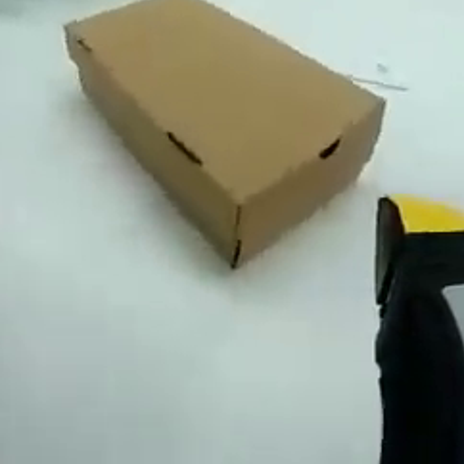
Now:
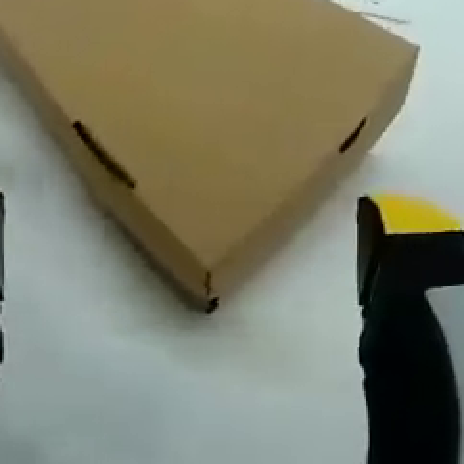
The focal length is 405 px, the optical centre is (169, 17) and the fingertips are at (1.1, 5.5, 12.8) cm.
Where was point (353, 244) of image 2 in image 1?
[370, 241]
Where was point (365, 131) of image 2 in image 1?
[342, 150]
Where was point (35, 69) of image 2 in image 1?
[136, 100]
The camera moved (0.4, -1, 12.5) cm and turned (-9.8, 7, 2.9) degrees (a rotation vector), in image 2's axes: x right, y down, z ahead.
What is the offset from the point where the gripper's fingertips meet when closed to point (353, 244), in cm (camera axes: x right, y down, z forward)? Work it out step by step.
In image 1: (370, 241)
Lens distortion: large, but it mostly cancels out here
Corrected for the turn = (370, 241) rotated by (9.8, -7, -2.9) degrees = (308, 141)
Parallax in y = 141 - 244 = -103 px
Pixels from centre = 141 - 17 = 124 px
Depth = (focal length * move down - pixels from centre * move ahead) / parallax = (405 * (-1) - 124 * 12.5) / (-103) = (-405 - 1550) / (-103) = -1955 / (-103) = 19.0 cm
Right of the camera ≈ 10.6 cm
Down from the camera ≈ 13.1 cm
From the fingertips = (right, down, depth) - fingertips = (10.6, 13.1, 19.0) - (1.1, 5.5, 12.8) = (9.5, 7.6, 6.2) cm
Between the fingers? no
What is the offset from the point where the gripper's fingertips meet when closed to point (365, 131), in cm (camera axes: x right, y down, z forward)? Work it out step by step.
In image 1: (342, 150)
Lens distortion: large, but it mostly cancels out here
Corrected for the turn = (342, 150) rotated by (9.8, -7, -2.9) degrees = (285, 66)
Parallax in x = 285 - 365 = -80 px
Pixels from centre = 285 - 169 = 116 px
Depth = (focal length * move right - pixels from centre * move ahead) / parallax = (405 * 0.4 - 116 * 12.5) / (-80) = (162 - 1450) / (-80) = -1288 / (-80) = 16.1 cm
Right of the camera ≈ 8.7 cm
Down from the camera ≈ 5.1 cm
From the fingertips = (right, down, depth) - fingertips = (8.7, 5.1, 16.1) - (1.1, 5.5, 12.8) = (7.6, -0.4, 3.3) cm
Between the fingers? no
